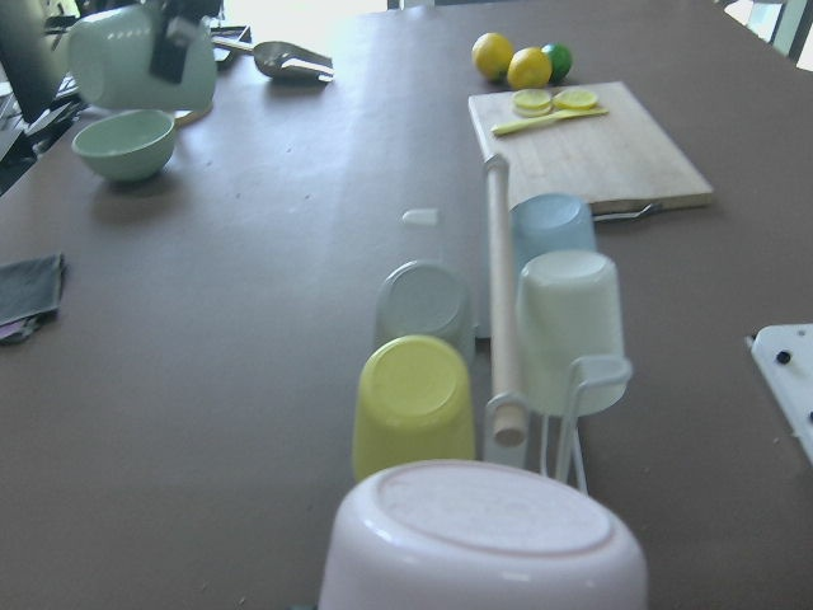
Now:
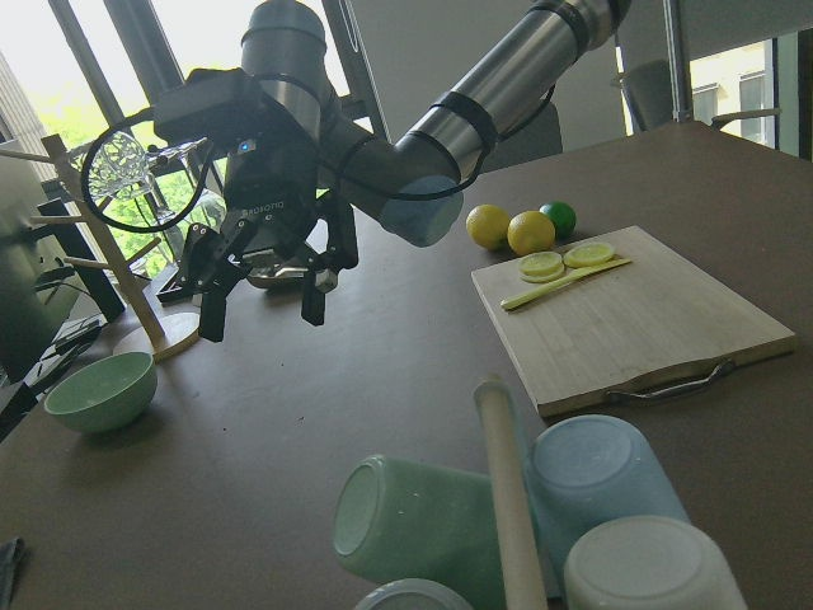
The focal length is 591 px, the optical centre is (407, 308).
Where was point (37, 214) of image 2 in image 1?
out of view
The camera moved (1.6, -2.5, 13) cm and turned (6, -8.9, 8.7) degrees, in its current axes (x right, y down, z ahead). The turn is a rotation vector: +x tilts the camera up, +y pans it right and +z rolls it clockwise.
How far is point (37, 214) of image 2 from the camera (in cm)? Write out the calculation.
Match in image 1: out of view, so can't triangulate
Depth by eye ≈ 100.7 cm
